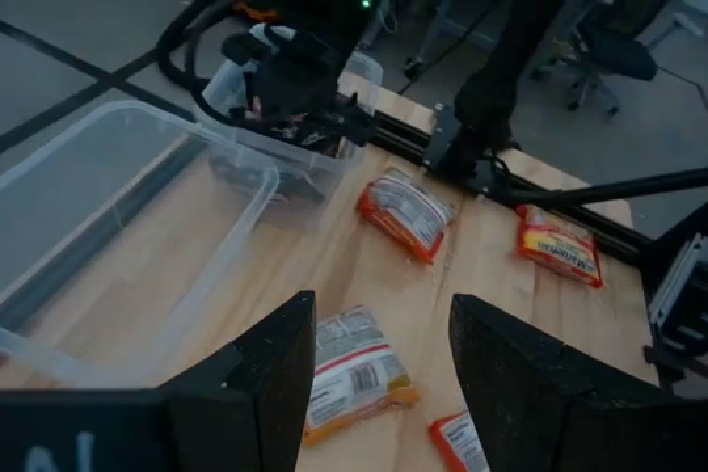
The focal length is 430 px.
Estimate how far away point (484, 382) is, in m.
0.085
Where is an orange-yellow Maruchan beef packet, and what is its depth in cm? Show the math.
Location: (363, 386)
Endpoints: (322, 322), (361, 419)
Span in pixels = sqrt((361 - 322)**2 + (419 - 322)**2) = 105 px
Actual span ~ 10.4 cm
Depth = focal length * actual span / span in pixels = 430 * 10.4 / 105 = 42.6 cm
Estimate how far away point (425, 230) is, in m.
0.584
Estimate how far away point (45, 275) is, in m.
0.422
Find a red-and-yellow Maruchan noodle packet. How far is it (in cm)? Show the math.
Location: (397, 205)
Endpoints: (367, 185), (442, 238)
Span in pixels = sqrt((442 - 367)**2 + (238 - 185)**2) = 92 px
Actual span ~ 13.2 cm
Depth = focal length * actual span / span in pixels = 430 * 13.2 / 92 = 61.7 cm
